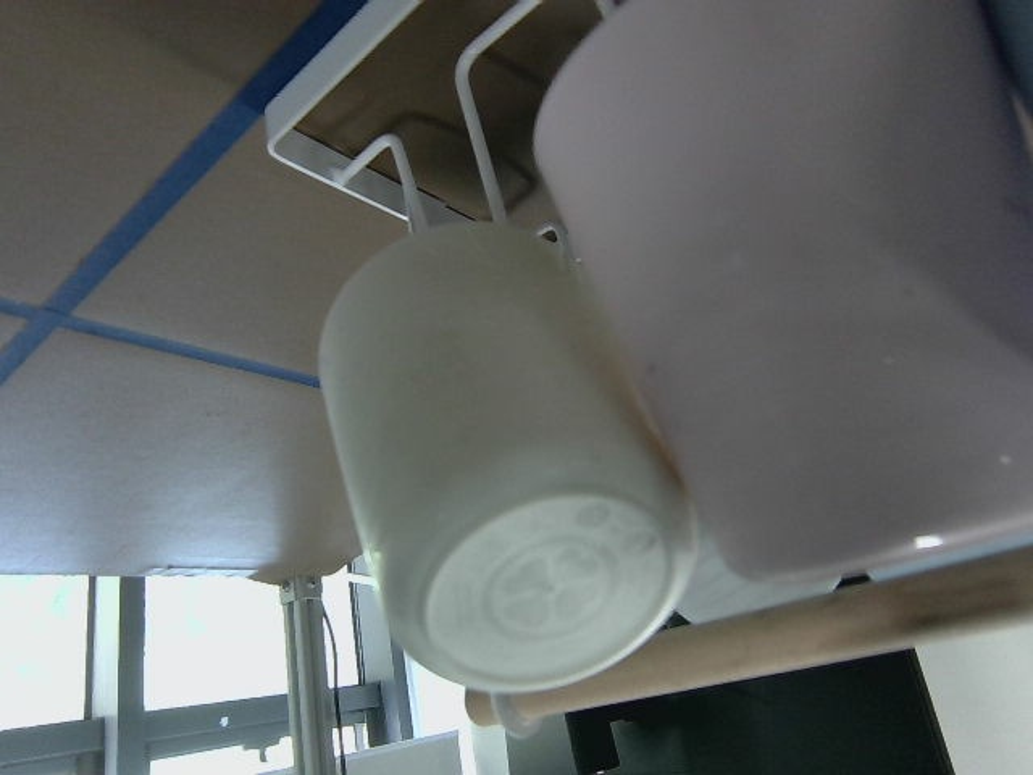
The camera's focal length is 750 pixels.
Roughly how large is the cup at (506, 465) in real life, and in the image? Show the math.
Physical size ~ 9.4 cm
Edges: (430, 231), (576, 678)
Size in the image = sqrt((576 - 430)**2 + (678 - 231)**2) = 470 px
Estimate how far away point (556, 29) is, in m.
0.209
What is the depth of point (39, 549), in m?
0.556
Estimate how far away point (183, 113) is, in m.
0.214
